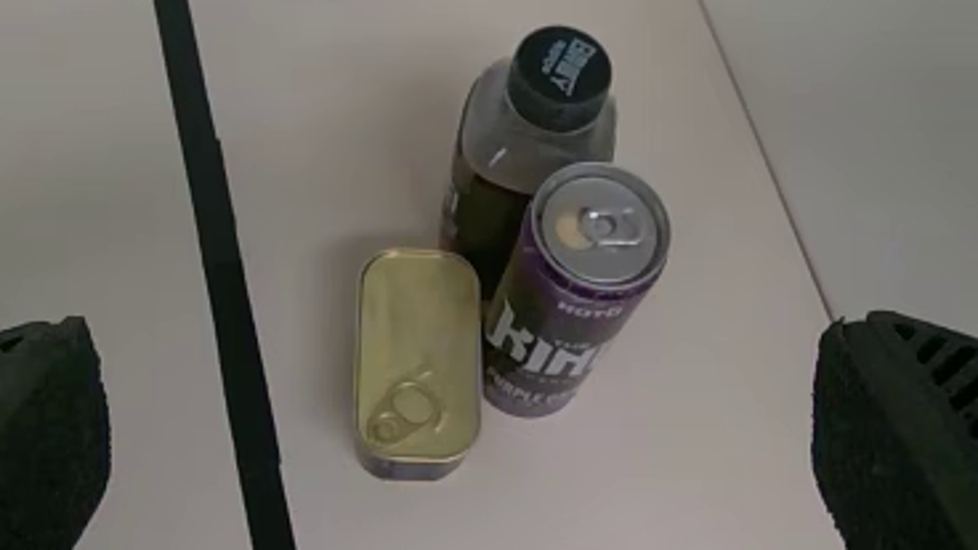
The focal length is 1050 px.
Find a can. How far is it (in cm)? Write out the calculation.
Position in the image: (575, 296)
Edges: (508, 263), (625, 321)
Apparent size = sqrt((625 - 508)^2 + (321 - 263)^2) = 131 px
Actual size: about 5.1 cm
Distance from the camera = focal length * actual size / apparent size = 1050 * 5.1 / 131 = 40.9 cm
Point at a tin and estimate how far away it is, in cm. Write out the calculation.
Position in the image: (413, 360)
Edges: (354, 364), (479, 364)
Apparent size = 479 - 354 = 125 px
Actual size: about 5.6 cm
Distance from the camera = focal length * actual size / apparent size = 1050 * 5.6 / 125 = 47.0 cm
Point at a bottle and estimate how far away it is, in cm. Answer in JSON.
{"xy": [516, 160], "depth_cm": 43.0}
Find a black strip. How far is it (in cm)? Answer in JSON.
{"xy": [253, 439], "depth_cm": 48.8}
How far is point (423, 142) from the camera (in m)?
0.575
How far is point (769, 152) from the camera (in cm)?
61.6
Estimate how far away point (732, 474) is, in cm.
52.8
